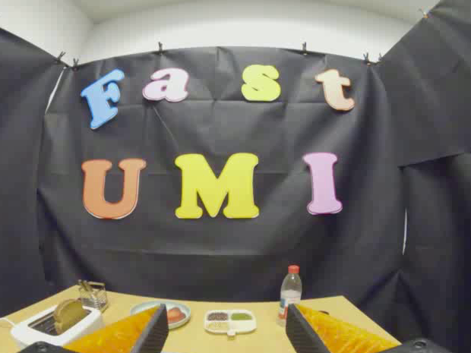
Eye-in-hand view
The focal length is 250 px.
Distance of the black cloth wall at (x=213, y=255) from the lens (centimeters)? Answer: about 98.4cm
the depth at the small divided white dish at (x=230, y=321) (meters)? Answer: about 0.631m
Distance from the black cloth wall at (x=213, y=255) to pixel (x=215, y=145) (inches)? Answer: about 21.7in
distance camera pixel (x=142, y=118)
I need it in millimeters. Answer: about 1096mm
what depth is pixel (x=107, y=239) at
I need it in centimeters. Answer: about 96.0cm
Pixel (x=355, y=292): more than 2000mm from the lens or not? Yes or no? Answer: no
